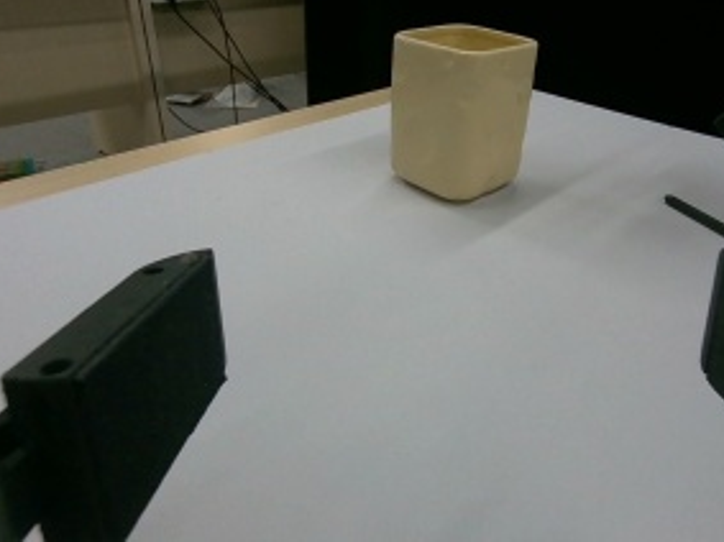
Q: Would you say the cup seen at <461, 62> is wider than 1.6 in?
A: Yep
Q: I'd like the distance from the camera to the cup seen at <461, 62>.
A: 35.5 cm
